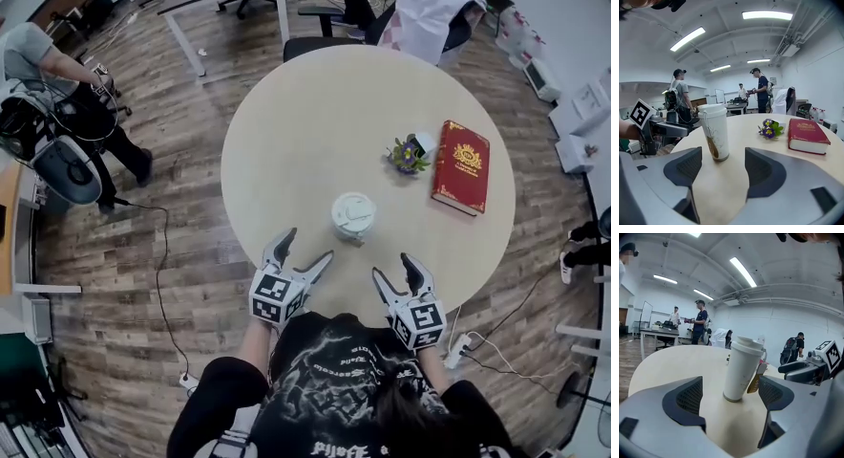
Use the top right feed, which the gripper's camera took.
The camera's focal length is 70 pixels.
For this photo, is the point at (750, 59) or the white travel cup at (715, 131) closer to the camera?
white travel cup at (715, 131)
What distance is the point at (714, 61) from the camera at in meters? Just the number.
3.59
Compare the depth of the point at (772, 79) and the point at (754, 57). Which is farther?
point at (772, 79)
Checking: how far is the point at (701, 52) from my camera right now in meters? Just the number.
2.45
Depth estimate for the point at (733, 93), please. In meters, please. Just the number.
5.09
